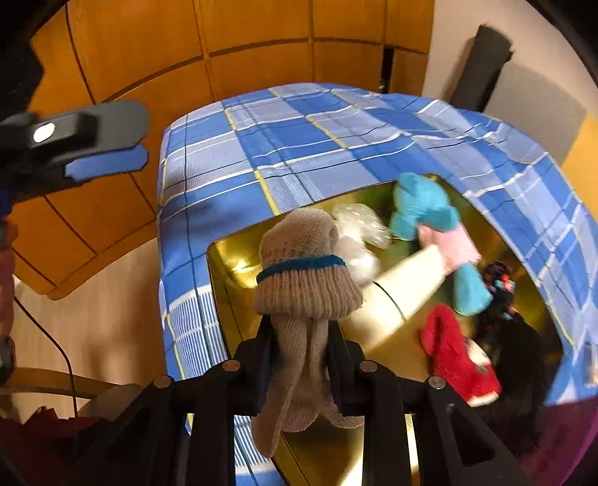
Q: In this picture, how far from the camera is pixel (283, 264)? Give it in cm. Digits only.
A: 9.8
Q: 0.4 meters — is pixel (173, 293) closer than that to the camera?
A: Yes
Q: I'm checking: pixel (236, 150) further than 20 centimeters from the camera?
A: Yes
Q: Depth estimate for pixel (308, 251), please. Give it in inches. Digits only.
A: 3.9
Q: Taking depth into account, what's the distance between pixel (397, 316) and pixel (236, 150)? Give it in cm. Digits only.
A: 35.3
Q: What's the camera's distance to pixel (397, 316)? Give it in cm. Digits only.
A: 16.3
